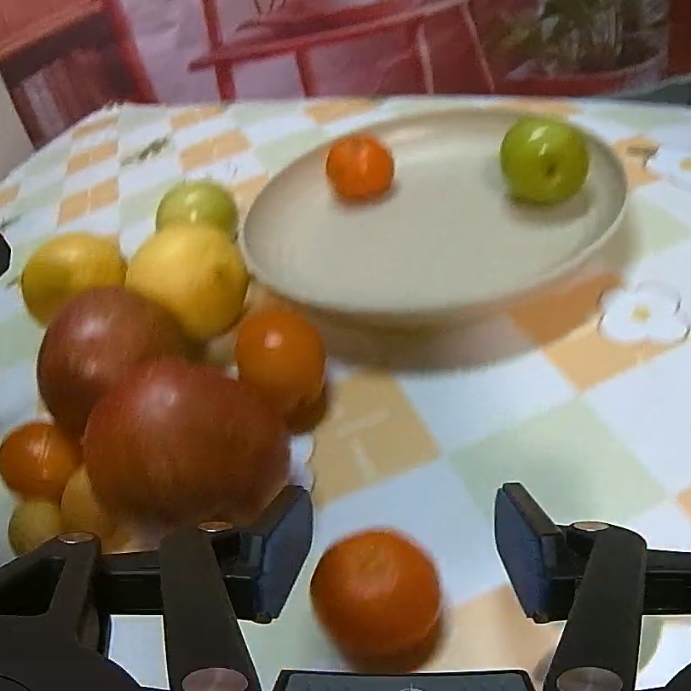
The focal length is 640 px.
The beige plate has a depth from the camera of 31.0 cm.
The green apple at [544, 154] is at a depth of 29.8 cm.
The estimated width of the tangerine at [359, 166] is 3.8 cm.
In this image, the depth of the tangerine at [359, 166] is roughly 34.4 cm.
